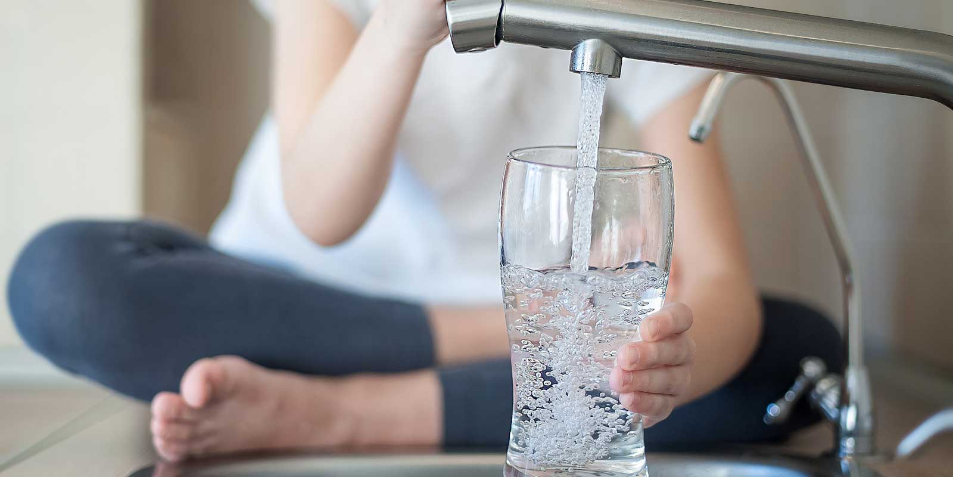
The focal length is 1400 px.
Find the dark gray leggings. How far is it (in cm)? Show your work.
Location: (317, 330)
Endpoints: (8, 290), (814, 416)
Apparent span = √((814 − 8)² + (416 − 290)²) = 816 px
Actual span ≈ 54.6 cm
Depth = focal length × actual span / apparent span = 1400 × 54.6 / 816 = 93.7 cm
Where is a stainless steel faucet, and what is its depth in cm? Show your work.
Location: (814, 379)
Endpoints: (760, 79), (862, 453)
Apparent span = √((862 − 760)² + (453 − 79)²) = 388 px
Actual span ≈ 24.1 cm
Depth = focal length × actual span / apparent span = 1400 × 24.1 / 388 = 87.0 cm
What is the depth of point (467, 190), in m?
1.15
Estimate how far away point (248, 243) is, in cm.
116.5
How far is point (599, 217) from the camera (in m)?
0.66
